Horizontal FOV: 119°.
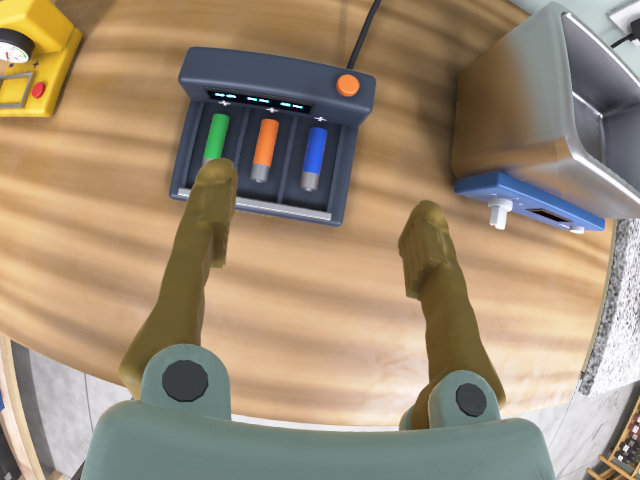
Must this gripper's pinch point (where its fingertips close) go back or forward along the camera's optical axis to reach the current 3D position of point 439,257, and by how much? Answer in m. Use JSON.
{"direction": "back", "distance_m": 0.029}

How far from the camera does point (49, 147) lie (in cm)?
22.5

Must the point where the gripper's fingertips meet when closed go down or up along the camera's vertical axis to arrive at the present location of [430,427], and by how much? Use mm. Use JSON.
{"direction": "down", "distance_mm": 58}

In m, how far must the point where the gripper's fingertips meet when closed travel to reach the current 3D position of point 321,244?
0.136

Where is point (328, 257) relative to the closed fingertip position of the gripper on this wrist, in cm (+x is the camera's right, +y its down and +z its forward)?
(0.6, 3.0, 13.6)

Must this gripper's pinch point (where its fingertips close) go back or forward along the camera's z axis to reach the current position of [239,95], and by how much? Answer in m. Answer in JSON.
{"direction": "forward", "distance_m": 0.070}

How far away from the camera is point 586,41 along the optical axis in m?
0.150

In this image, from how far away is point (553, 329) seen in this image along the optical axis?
0.319 m

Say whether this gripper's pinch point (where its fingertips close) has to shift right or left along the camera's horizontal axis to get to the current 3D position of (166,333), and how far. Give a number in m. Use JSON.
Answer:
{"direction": "left", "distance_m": 0.036}

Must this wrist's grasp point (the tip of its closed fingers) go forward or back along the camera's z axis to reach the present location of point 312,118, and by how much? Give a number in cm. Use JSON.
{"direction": "forward", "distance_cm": 11.0}

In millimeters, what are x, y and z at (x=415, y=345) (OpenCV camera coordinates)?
(96, 106, 288)

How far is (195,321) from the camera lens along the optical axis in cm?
6.8

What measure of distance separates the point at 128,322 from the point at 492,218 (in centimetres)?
35.0

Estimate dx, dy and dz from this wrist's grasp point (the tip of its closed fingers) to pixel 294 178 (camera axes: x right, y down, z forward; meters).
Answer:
(-0.022, -0.036, 0.111)

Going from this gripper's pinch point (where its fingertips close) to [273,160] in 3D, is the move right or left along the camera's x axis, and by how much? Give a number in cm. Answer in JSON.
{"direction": "left", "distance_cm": 3.9}

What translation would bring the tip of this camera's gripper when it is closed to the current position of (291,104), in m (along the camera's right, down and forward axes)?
(-0.023, -0.086, 0.077)

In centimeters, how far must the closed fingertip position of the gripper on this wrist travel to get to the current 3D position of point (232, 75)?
13.6

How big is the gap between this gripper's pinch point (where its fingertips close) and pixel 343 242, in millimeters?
140

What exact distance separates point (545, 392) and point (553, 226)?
0.243m

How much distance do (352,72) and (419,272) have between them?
0.550ft
